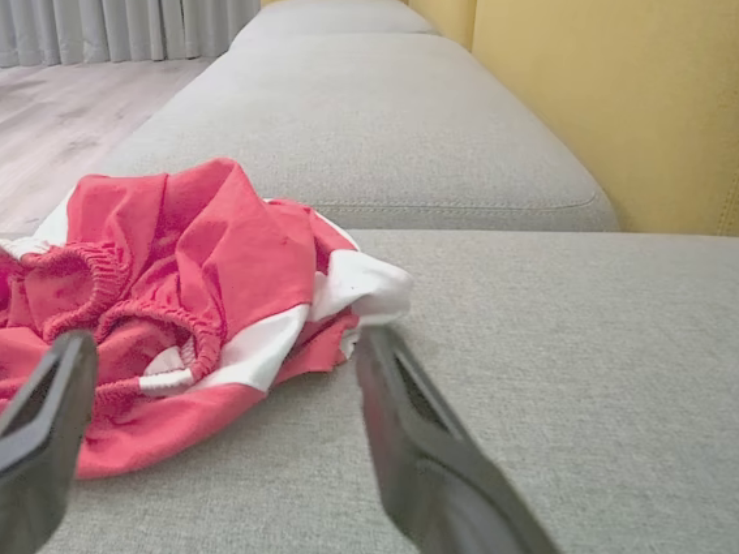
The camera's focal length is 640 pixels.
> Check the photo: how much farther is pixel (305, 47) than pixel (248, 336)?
About 1.044 m
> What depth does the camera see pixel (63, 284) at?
About 0.254 m
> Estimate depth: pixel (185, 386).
About 0.234 m
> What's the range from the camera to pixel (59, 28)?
About 3.420 m
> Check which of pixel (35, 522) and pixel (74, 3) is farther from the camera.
Pixel (74, 3)
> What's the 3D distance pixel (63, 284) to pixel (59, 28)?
About 3.838 m
